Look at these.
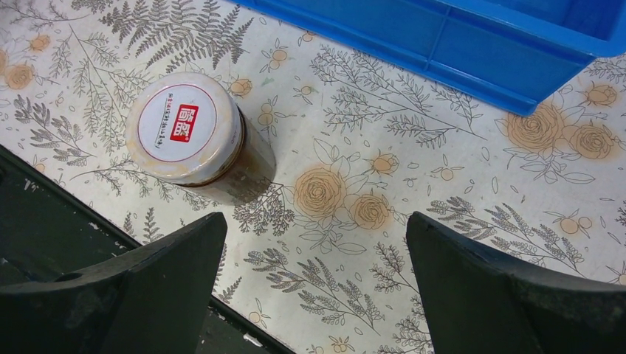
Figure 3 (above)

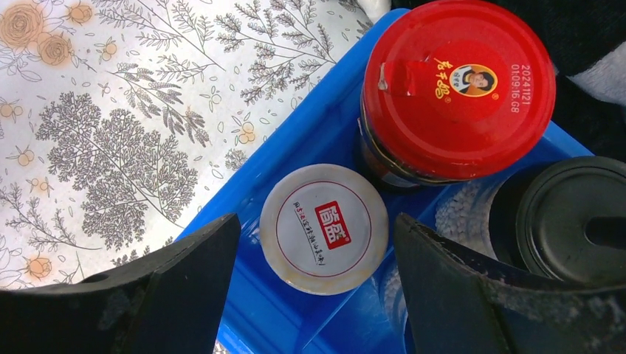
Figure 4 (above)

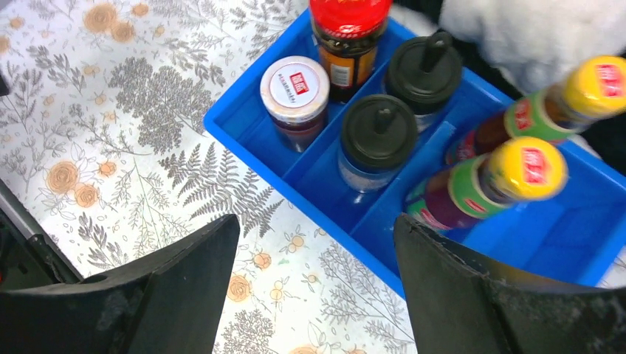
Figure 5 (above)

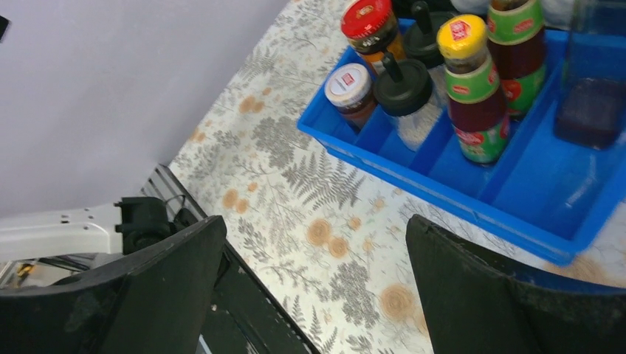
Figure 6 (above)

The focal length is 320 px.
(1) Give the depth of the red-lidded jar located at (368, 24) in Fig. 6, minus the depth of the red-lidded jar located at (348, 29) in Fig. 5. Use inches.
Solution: 5.0 inches.
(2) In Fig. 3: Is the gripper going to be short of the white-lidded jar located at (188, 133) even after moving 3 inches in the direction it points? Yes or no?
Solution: No.
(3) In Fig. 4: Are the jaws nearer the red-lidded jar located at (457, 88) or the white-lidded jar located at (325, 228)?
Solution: The white-lidded jar.
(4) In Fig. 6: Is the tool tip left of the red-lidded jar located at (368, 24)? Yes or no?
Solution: Yes.
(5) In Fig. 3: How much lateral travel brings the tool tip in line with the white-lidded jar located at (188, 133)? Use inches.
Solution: Left by 2.6 inches.
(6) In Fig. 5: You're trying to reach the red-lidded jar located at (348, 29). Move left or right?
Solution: Right.
